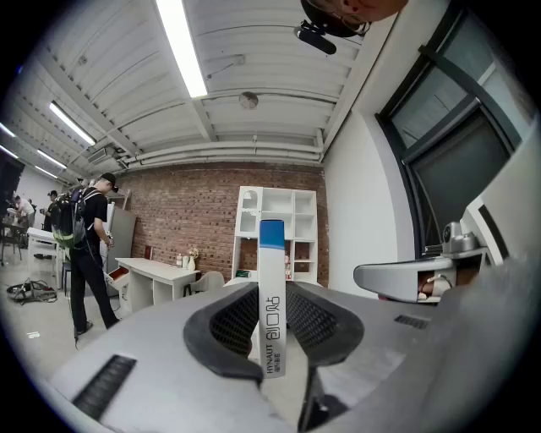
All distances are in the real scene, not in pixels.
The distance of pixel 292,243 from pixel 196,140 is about 2.41 m.
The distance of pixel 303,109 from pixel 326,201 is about 1.47 m.
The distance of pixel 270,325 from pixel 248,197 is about 1.60 m.
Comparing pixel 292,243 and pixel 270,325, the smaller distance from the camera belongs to pixel 270,325.
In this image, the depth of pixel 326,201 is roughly 2.02 m.
